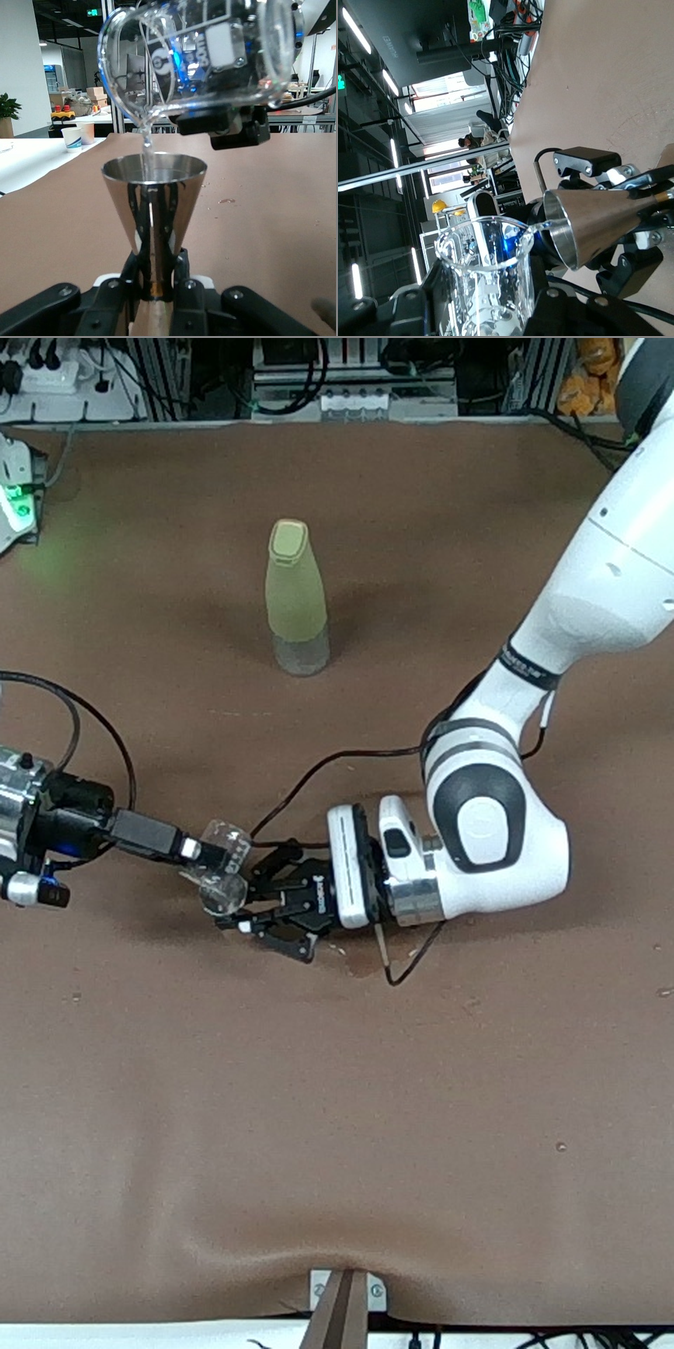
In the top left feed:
1. How much distance lies between the point at x=255, y=82 and the tipped stemless cup at x=194, y=56, point to point? Use mm. Digits only.
36
2. How much distance lies between the point at x=9, y=252 and the point at x=85, y=177, point to point? Use mm. Digits only.
317
3. How much distance lies between the point at x=148, y=134 and the point at x=138, y=166, point to point? Use mm. Digits only.
18
4. How much distance lies between the point at x=44, y=242 and the point at x=179, y=146, point to point? Use mm. Digits only.
637
